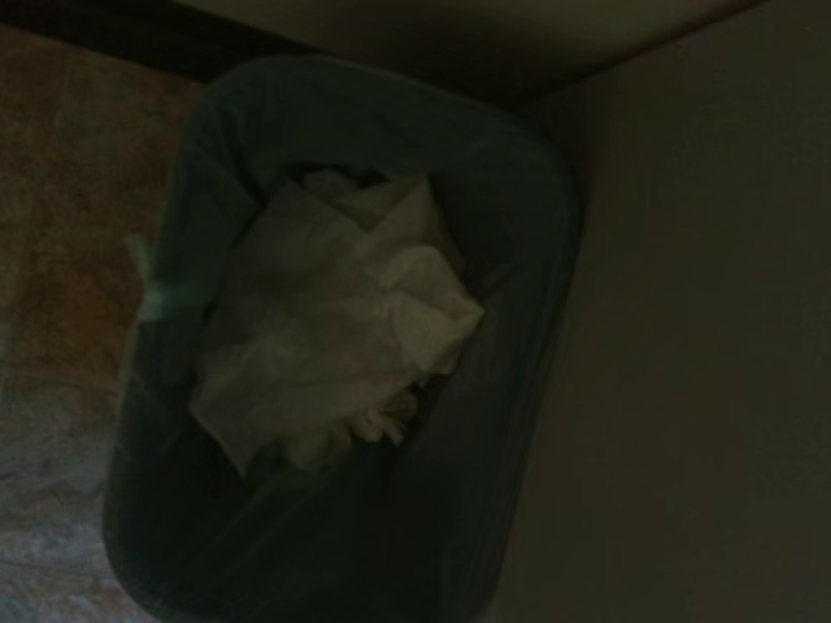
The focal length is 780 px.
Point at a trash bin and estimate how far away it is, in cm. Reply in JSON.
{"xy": [394, 535], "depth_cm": 64.3}
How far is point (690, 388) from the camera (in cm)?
39.0
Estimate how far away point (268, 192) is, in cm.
67.9
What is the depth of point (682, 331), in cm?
40.4
